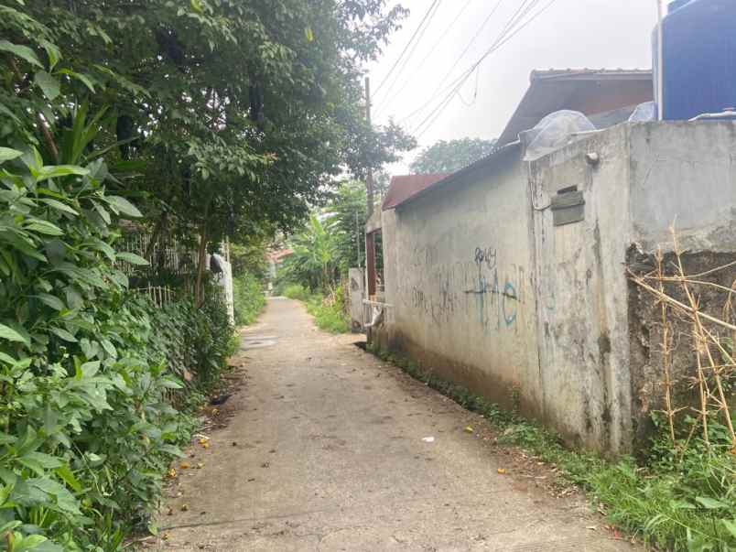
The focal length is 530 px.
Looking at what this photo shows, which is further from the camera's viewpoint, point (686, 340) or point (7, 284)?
point (686, 340)

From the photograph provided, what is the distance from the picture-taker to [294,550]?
320 cm

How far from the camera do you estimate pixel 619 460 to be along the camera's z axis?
3754 mm

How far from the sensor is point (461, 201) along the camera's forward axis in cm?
673

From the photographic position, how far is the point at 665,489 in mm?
3250

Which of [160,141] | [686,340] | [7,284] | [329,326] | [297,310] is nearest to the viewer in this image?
[7,284]

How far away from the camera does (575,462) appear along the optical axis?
4051 millimetres

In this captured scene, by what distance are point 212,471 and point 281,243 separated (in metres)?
22.8

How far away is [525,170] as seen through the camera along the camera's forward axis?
5.06 metres

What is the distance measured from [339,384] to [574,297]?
4.92 m

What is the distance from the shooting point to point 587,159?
13.2ft

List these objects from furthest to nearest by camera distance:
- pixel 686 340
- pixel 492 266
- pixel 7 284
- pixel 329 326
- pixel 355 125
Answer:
pixel 329 326 > pixel 355 125 > pixel 492 266 > pixel 686 340 > pixel 7 284

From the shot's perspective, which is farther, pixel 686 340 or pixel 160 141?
pixel 160 141

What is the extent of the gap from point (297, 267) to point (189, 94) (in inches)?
1000

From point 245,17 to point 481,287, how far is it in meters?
3.76

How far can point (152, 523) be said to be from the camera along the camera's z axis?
10.8 feet

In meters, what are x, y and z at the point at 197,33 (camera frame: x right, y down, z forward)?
(-1.38, -1.95, 4.30)

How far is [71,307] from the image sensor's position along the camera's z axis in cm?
237

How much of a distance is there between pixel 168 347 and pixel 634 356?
4.15 meters

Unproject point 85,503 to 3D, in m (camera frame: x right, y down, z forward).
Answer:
(-1.32, 1.07, 2.50)

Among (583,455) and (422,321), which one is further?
(422,321)

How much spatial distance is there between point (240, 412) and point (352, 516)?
355 cm

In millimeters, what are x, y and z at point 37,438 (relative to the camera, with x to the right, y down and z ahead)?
(-1179, 582, 1905)
